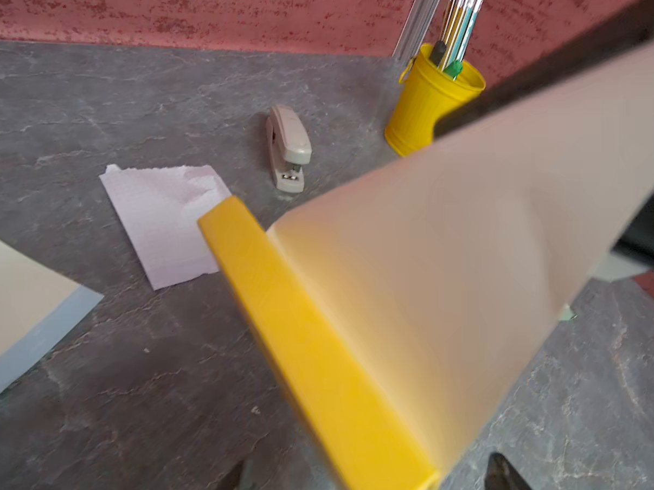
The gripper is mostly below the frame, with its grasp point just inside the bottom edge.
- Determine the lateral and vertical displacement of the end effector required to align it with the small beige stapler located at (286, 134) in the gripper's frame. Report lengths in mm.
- left by 84 millimetres / up by 33 millimetres
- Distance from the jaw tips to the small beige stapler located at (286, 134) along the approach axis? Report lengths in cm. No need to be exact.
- 32 centimetres
